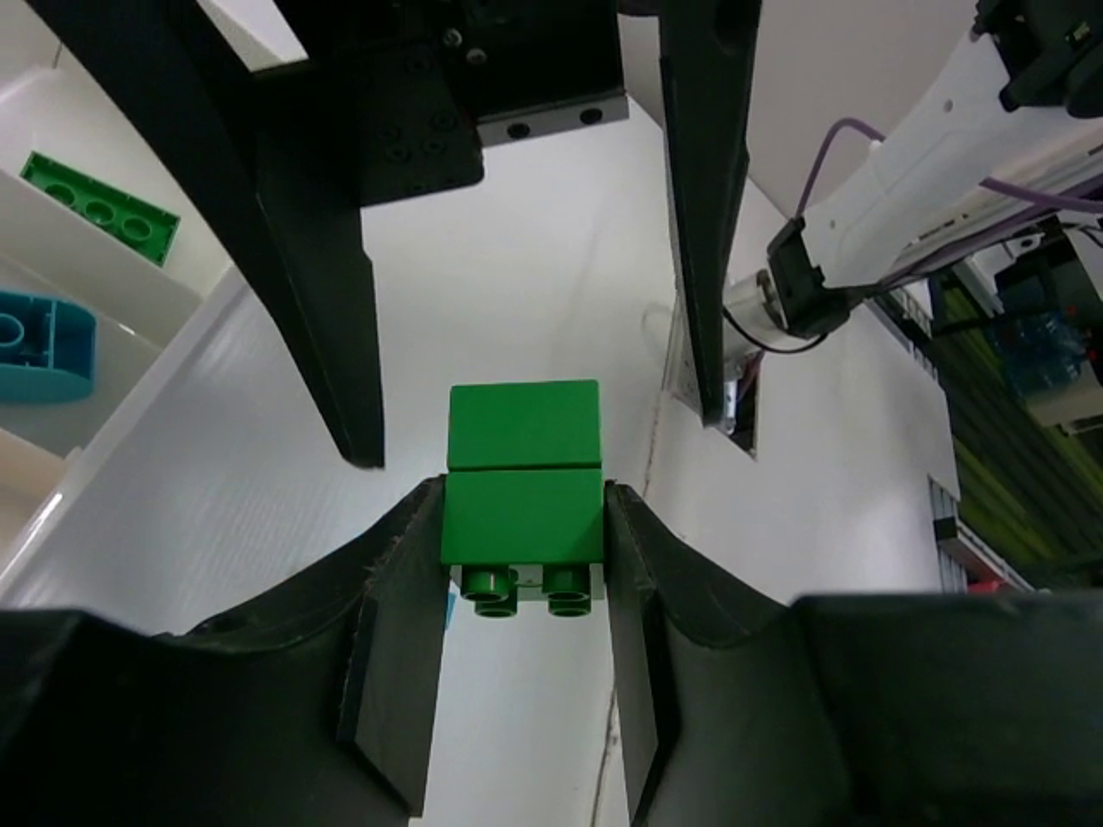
**Need to know how long the green brick at 542,422 is before moving on.**
Around 3.0 centimetres, longest side.

**In this picture, how far from the camera is the green brick at 542,422?**
I'd estimate 13.7 centimetres.

